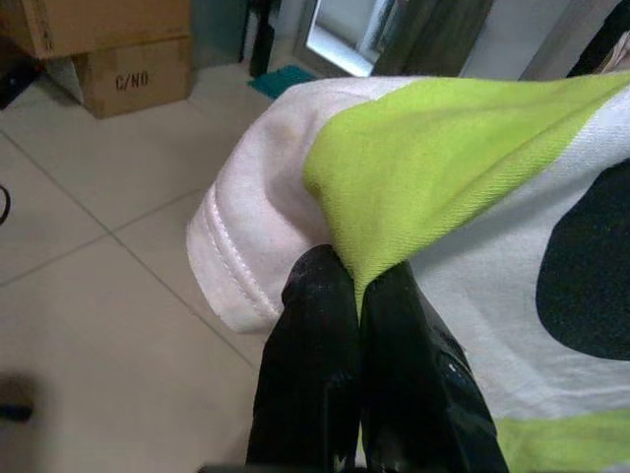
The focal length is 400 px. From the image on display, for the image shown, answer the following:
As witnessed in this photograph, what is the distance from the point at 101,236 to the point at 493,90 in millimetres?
926

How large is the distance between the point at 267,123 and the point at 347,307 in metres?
0.073

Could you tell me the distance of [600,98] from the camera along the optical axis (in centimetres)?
7.7

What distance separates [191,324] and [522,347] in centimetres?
80.1

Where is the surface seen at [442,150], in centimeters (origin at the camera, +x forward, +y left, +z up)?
(7.9, -2.6, 1.8)

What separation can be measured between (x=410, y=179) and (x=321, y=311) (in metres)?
0.031

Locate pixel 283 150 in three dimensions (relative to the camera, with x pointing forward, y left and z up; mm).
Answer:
(109, 9, 25)

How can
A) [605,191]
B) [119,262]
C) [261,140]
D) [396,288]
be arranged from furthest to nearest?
[119,262] > [261,140] > [605,191] > [396,288]

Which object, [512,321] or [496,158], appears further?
[512,321]

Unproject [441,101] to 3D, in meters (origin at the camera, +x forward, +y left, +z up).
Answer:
(0.094, -0.030, 0.034)

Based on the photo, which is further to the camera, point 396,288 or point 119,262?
point 119,262

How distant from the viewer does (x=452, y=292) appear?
0.319 ft

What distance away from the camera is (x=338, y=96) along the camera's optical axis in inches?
3.95

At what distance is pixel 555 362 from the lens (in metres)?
0.107

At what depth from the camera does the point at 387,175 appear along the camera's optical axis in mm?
78

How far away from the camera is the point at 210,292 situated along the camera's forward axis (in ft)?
0.397

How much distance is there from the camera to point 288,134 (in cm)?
10.8

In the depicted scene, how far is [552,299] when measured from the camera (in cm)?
9.8

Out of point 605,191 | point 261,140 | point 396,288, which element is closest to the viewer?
point 396,288

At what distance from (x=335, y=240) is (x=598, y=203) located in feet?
0.206

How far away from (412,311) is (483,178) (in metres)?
0.029

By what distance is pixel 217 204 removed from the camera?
0.121 metres

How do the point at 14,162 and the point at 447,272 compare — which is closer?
the point at 447,272
